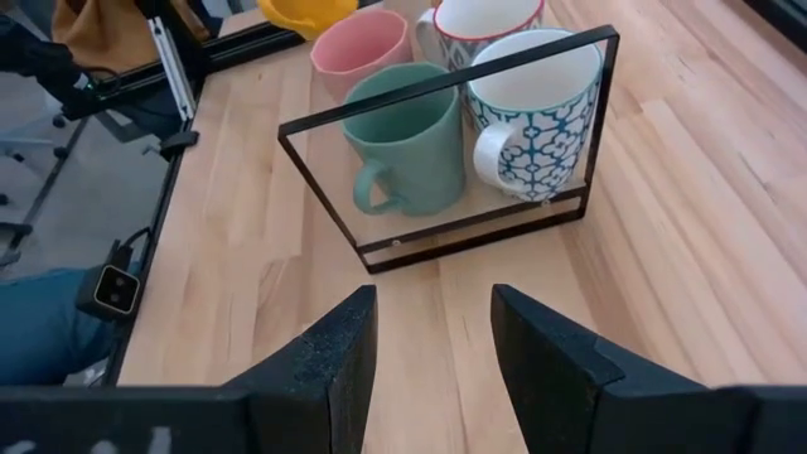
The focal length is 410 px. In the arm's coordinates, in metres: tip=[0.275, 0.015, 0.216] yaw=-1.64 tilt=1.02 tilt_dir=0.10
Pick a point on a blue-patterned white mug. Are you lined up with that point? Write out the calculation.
Blue-patterned white mug: pixel (534, 100)
Going straight down, the gripper lands at: (502, 440)
Gap right in the picture ≈ 0.055 m
Gap up in the picture ≈ 0.162 m
Picture right, in the arm's axes = (cos(yaw), sin(yaw)) = (cos(-1.64), sin(-1.64)) = (-0.069, -0.998)
Picture up, in the arm's axes = (-sin(yaw), cos(yaw)) = (0.998, -0.069)
Move = gap right × picture right + gap up × picture up = 0.055 × (-0.069, -0.998) + 0.162 × (0.998, -0.069) = (0.158, -0.066) m
New position = tip + move = (0.275, 0.015) + (0.158, -0.066) = (0.433, -0.051) m
Distance to move = √(0.158² + (-0.066)²) = 0.171 m
Lined up (within 0.02 m)? 0.171 ≥ 0.02, so no
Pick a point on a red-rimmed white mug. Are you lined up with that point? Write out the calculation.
Red-rimmed white mug: pixel (460, 43)
Going straight down, the gripper lands at: (502, 440)
Gap right in the picture ≈ 0.017 m (measured parallel to the ground, though from here the point appears left of the landing spot)
Gap up in the picture ≈ 0.243 m
Picture right, in the arm's axes = (cos(yaw), sin(yaw)) = (cos(-1.64), sin(-1.64)) = (-0.069, -0.998)
Picture up, in the arm's axes = (-sin(yaw), cos(yaw)) = (0.998, -0.069)
Move = gap right × picture right + gap up × picture up = 0.017 × (-0.069, -0.998) + 0.243 × (0.998, -0.069) = (0.241, -0.034) m
New position = tip + move = (0.275, 0.015) + (0.241, -0.034) = (0.516, -0.019) m
Distance to move = √(0.241² + (-0.034)²) = 0.243 m
Lined up (within 0.02 m)? 0.243 ≥ 0.02, so no
